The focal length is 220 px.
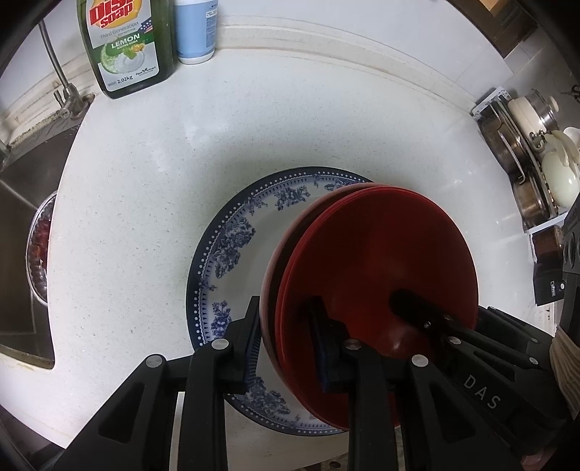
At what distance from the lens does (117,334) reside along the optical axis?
13.3 cm

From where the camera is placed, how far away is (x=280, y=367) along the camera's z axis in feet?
0.287

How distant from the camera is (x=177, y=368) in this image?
70 mm

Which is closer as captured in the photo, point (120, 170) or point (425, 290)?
point (425, 290)

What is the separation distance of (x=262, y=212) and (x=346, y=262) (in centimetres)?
6.8

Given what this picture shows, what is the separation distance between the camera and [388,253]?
0.457 ft

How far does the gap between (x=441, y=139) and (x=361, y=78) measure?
18.0 cm

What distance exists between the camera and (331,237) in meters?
0.122

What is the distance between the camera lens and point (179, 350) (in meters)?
0.143

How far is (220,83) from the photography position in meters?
0.219

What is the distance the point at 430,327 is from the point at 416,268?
0.148ft

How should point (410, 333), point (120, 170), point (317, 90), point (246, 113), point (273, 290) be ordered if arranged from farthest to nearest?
1. point (317, 90)
2. point (246, 113)
3. point (120, 170)
4. point (410, 333)
5. point (273, 290)

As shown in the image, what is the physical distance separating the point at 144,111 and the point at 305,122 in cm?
19.6

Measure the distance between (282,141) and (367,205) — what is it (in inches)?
5.52

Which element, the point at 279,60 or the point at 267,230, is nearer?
the point at 267,230

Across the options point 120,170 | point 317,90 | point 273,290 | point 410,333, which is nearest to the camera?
point 273,290

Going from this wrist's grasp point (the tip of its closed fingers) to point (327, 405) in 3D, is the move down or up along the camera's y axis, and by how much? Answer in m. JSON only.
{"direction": "down", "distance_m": 0.040}

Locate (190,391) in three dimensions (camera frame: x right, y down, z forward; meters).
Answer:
(-0.030, 0.045, 0.054)

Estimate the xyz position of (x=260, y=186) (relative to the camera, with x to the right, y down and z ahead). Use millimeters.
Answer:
(-21, -44, 160)

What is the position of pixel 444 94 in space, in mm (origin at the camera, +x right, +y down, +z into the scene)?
(398, -388, 359)

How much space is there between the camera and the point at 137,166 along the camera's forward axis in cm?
17.2

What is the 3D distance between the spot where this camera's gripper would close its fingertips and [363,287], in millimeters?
56

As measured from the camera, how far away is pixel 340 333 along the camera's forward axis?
87 millimetres

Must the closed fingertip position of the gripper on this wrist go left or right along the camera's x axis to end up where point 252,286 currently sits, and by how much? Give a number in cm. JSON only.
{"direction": "left", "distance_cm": 2.4}

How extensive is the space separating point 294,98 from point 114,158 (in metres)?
0.222

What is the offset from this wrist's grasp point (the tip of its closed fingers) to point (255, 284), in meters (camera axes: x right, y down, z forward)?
(-0.023, -0.008, 0.021)

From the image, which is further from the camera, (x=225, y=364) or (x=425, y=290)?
(x=425, y=290)
